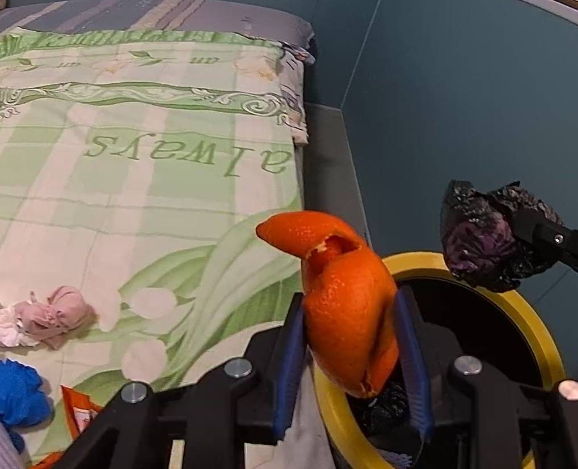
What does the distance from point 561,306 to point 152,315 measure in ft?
1.68

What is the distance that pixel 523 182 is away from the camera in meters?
0.47

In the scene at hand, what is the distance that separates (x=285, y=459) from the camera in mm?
260

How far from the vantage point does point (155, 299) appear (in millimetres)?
344

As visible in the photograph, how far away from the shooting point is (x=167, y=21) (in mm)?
997

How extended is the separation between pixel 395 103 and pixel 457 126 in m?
0.42

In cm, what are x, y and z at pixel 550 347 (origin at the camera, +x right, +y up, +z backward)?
(28.0, -13.2, -29.0)

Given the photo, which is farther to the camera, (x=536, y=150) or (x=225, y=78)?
(x=225, y=78)

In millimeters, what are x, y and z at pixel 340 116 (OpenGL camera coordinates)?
(250, 600, -1698)

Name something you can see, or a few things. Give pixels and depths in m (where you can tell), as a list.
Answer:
- blue wad [19,391]
- pinkish crumpled tissue [55,318]
- bed [123,148]: 0.491 m
- yellow-rimmed trash bin [549,340]: 0.296 m

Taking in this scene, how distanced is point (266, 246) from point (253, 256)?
2.4cm

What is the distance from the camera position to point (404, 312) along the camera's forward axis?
101 mm

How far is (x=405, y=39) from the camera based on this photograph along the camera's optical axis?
1.00 metres

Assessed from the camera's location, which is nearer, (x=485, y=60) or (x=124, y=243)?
(x=124, y=243)

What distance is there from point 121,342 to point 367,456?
9.48 inches

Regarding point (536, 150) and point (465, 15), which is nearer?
point (536, 150)

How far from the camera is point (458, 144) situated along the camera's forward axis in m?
0.67

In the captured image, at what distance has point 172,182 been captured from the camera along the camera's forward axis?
46.2cm
